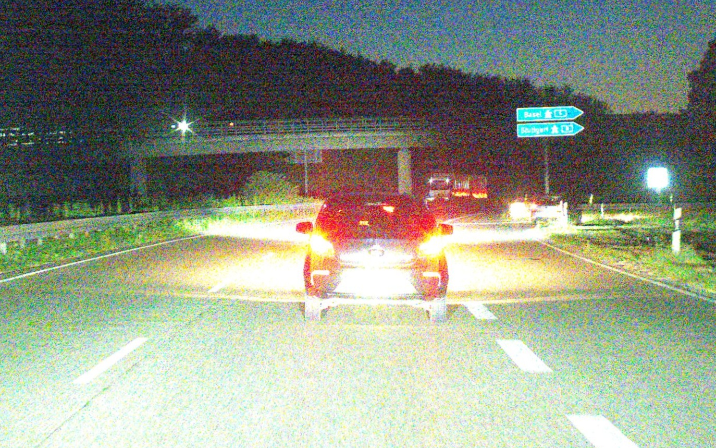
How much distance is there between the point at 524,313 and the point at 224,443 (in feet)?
39.3

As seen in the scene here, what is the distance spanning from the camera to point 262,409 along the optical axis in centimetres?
1240

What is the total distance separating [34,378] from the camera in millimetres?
14127

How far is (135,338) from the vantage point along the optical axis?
17.7 meters

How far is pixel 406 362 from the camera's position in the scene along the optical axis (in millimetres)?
15899

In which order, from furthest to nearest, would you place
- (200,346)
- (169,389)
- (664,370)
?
(200,346)
(664,370)
(169,389)

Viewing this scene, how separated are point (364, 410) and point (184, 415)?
53.1 inches

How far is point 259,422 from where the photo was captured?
38.2ft

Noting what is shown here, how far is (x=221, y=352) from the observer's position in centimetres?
1660

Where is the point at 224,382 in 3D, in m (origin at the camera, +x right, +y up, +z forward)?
(-1.05, -1.23, 14.03)

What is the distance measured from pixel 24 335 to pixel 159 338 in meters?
1.45

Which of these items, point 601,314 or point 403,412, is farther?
point 601,314

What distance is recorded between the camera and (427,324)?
2036 centimetres

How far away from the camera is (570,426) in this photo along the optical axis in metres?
11.7

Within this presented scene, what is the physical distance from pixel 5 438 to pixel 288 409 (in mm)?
2388

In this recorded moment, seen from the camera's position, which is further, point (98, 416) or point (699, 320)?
point (699, 320)

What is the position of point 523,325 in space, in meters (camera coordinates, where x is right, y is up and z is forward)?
(1.88, -1.14, 20.31)

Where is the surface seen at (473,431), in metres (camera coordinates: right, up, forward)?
(0.74, -1.32, 11.51)

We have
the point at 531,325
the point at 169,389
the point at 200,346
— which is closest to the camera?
the point at 169,389

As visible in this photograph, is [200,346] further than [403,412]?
Yes

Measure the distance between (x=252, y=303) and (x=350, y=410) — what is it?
1117 cm

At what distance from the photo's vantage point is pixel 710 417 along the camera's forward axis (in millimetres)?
12261

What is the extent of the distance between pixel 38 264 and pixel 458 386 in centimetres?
1981
